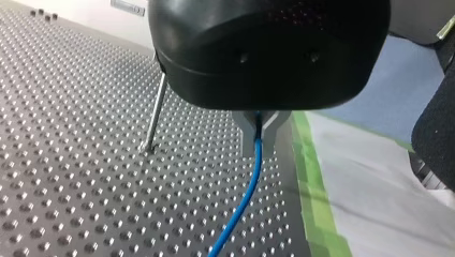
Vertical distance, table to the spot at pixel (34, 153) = 0.0 centimetres
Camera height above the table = 21.0 centimetres
